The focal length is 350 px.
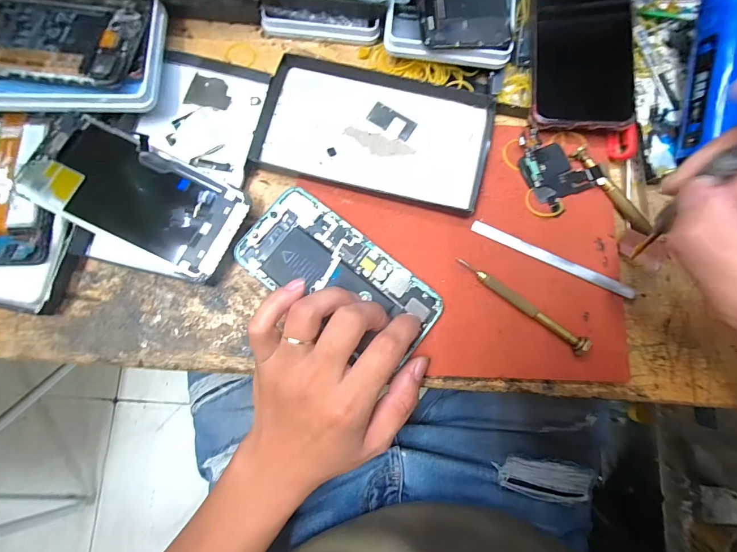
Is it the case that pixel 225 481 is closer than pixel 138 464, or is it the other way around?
pixel 225 481

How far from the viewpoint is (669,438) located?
1.440 feet

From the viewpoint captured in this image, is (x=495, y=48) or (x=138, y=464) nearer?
(x=495, y=48)

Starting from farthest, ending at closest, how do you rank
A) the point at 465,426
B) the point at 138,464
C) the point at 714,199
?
1. the point at 138,464
2. the point at 465,426
3. the point at 714,199

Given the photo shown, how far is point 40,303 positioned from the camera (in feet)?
0.789

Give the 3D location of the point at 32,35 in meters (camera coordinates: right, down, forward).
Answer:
(-0.236, -0.169, 0.237)

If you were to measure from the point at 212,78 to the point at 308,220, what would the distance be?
0.489ft

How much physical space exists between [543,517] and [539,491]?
0.024m

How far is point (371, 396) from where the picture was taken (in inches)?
8.26

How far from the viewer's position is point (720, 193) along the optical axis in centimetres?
15.7

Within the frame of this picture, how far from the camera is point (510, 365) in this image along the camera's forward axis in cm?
26.8

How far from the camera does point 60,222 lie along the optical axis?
9.62 inches

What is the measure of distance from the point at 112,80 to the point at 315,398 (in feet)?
0.846

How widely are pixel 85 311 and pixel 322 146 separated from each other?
21.8 centimetres

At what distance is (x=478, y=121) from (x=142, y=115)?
10.53 inches

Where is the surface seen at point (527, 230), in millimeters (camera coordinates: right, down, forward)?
(126, -36, 282)

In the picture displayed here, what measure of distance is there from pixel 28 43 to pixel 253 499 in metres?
0.348

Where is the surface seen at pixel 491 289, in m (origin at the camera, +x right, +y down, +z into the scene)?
(0.092, 0.010, 0.270)

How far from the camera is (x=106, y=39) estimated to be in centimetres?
24.4

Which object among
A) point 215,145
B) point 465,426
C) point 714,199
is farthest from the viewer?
point 465,426

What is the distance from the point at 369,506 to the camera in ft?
1.189

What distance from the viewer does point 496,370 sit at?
0.268 meters

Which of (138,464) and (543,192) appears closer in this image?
(543,192)
